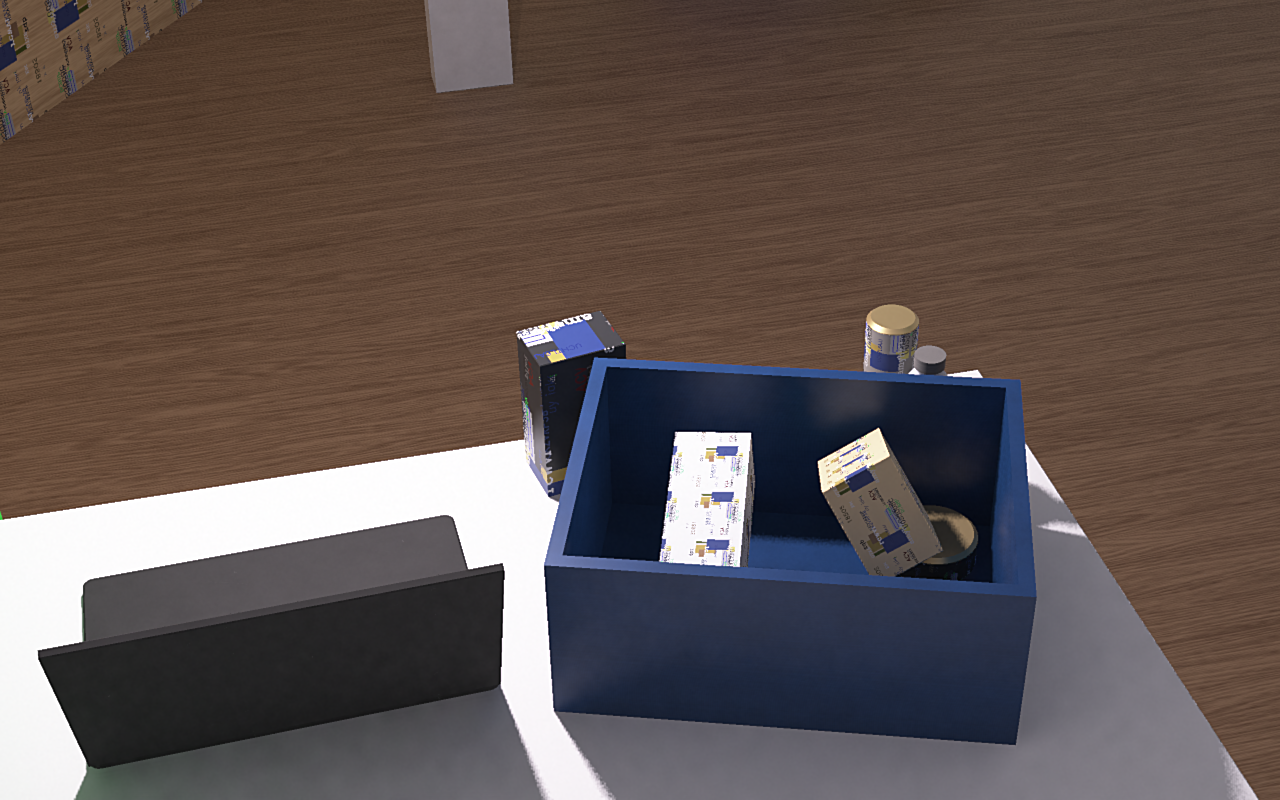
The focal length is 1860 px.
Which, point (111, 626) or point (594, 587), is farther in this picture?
point (111, 626)

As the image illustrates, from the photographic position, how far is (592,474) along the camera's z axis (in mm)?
1701

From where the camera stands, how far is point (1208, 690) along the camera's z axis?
109.65 inches

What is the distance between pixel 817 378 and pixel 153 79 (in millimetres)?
3177

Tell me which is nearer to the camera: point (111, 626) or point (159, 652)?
point (159, 652)

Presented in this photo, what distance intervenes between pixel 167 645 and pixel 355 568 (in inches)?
14.07

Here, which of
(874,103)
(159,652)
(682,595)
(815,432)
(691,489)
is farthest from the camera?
(874,103)

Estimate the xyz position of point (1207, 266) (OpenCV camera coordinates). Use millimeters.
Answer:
(1139, -268, 3735)

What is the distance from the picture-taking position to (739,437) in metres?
1.69

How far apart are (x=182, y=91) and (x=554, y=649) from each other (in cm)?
319.4

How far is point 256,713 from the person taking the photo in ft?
5.17

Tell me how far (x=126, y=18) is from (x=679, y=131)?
1.44 metres

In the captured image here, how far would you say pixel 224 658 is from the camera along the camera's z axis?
4.830 ft

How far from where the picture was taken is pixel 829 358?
3.50 meters

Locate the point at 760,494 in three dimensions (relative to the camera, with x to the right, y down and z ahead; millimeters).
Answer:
(118, 93, 1829)

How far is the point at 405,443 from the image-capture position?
3319 millimetres

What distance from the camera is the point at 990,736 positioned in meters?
1.59
